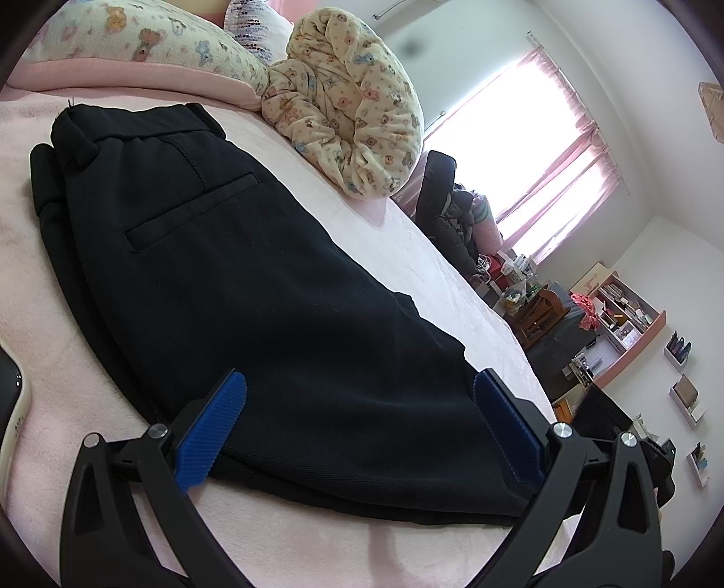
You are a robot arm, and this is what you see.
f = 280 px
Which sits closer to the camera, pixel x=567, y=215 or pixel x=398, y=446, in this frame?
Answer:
I'd say pixel x=398, y=446.
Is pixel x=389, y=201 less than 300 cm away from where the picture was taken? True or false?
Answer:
True.
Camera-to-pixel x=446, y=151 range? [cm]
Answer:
205.0 cm from the camera.
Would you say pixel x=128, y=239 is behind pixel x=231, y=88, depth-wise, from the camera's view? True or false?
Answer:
False.
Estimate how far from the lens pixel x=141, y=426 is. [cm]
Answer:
It's about 6.9 cm away.
